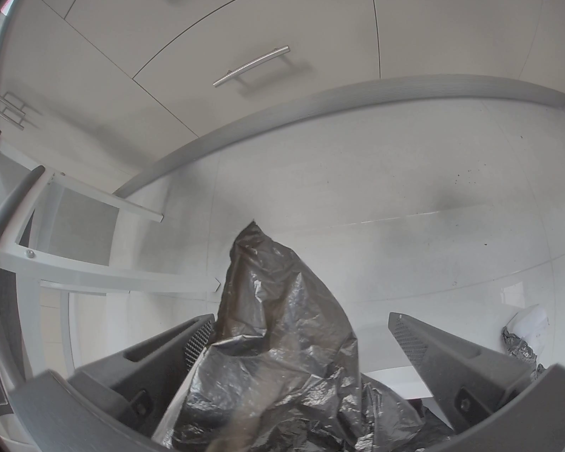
Which sits in front relative to the camera, the spot at pixel 264,162 or the spot at pixel 388,249?
The spot at pixel 388,249.
For this image, determine the depth of the spot at pixel 219,254. No need to be exact.
447 mm.
Give me the range from the camera to the spot at pixel 195,289. No need to be exact.
360 mm.
Tell me how far into the scene the spot at pixel 421,120 sits, measured from the camera. No need to be exact.
325 mm.
From where this photo was taken, how far away is the spot at pixel 380,351? No need to be exact.
250 mm.
Checking: how far is the spot at pixel 381,254 from my camera right now? No need to be exact.
299 mm.
